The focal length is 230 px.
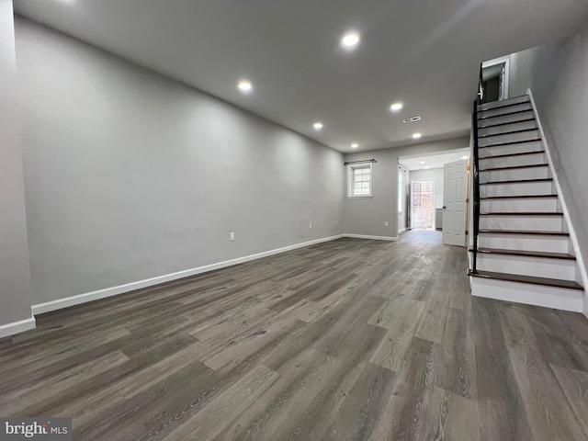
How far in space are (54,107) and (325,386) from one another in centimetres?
318

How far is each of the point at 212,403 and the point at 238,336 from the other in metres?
0.60

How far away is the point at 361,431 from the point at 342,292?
162 cm

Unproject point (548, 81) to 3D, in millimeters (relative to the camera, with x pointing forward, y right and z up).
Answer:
(3119, 3387, 1856)

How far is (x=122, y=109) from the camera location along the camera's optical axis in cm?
257

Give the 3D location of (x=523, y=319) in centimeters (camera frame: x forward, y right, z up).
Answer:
(198, 194, -84)

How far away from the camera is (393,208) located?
6348 mm

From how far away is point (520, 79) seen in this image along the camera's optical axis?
177 inches

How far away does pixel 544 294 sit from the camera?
2.22 m

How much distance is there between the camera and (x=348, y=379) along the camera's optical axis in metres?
1.30

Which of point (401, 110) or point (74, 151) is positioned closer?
point (74, 151)

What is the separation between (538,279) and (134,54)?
4.74m

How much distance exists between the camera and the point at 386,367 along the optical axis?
1.39m

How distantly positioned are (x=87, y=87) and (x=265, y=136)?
256 cm

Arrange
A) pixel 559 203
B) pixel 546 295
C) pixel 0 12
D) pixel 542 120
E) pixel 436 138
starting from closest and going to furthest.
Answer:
pixel 0 12, pixel 546 295, pixel 559 203, pixel 542 120, pixel 436 138

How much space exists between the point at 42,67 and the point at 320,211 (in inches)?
200

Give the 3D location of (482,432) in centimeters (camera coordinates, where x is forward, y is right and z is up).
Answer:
(98, 79, -89)

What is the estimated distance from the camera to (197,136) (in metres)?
3.26

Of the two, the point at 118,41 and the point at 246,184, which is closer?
the point at 118,41

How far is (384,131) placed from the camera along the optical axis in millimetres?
5051

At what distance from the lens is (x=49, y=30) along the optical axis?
6.93 feet

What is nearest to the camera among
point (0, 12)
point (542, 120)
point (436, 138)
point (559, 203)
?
point (0, 12)

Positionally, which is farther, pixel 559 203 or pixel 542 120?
pixel 542 120
